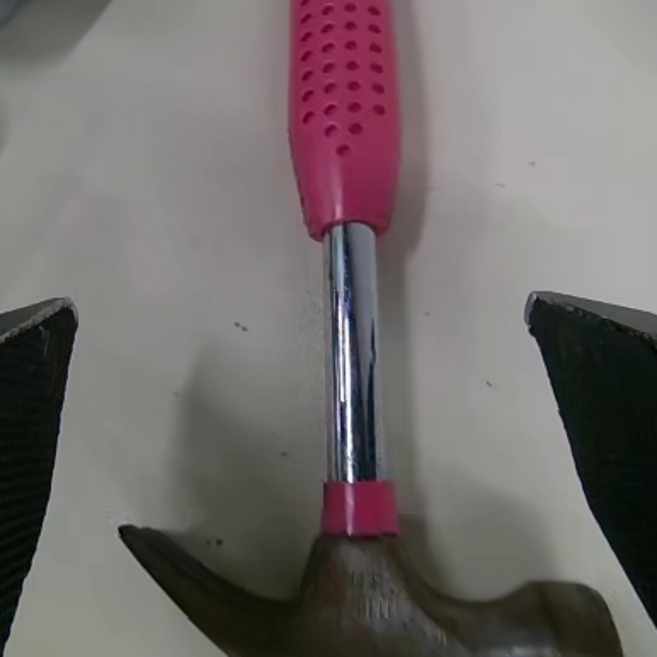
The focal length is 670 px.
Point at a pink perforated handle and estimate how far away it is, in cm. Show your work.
Location: (346, 102)
Edges: (293, 46), (393, 45)
Size in the image = √((393 − 293)² + (46 − 45)²) = 100 px
Actual size ≈ 2.0 cm
Depth = focal length × actual size ÷ size in the image = 670 × 2.0 ÷ 100 = 13.4 cm
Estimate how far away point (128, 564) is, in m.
0.11
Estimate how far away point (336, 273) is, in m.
0.12
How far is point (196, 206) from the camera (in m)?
0.14
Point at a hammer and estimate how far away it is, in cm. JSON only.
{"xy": [365, 613], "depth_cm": 10.2}
